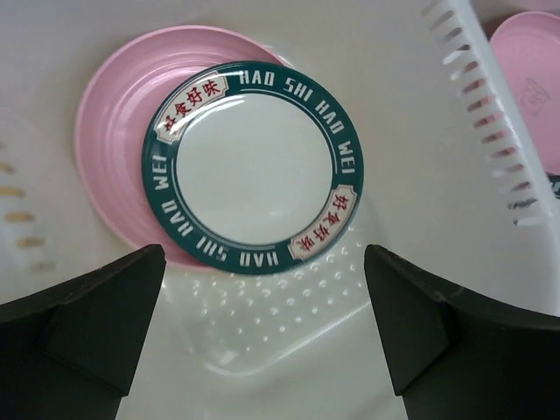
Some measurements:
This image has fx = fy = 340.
Query: In this wrist-cam shot, is the pink plate located at <131, 85> on the left or the right side of the fingers? Reply in plain English.
Result: Compared with the jaws, the pink plate located at <131, 85> is off to the left.
Query: After a 0.1 meters push forward along its pointing axis, is the end effector still shy of the pink plate located at <131, 85>?
Result: yes
